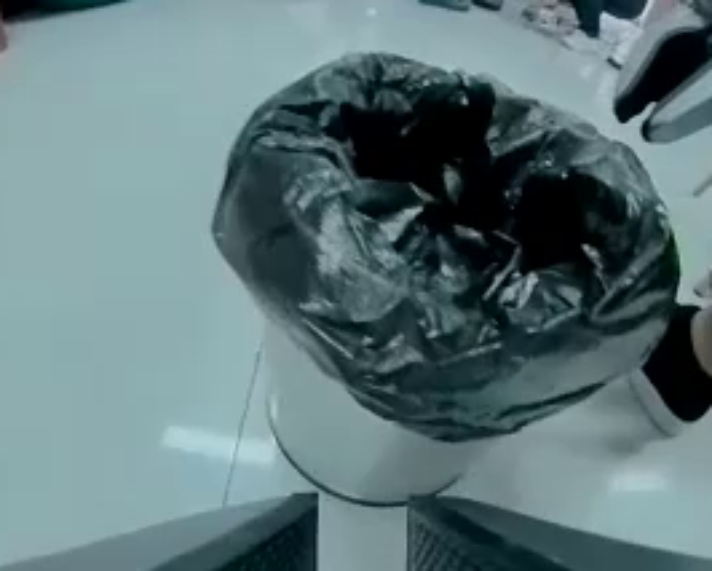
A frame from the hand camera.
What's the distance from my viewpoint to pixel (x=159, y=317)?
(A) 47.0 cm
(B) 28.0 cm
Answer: A
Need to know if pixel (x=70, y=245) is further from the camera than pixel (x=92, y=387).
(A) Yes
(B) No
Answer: A
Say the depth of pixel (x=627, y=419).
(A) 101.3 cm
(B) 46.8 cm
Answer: B
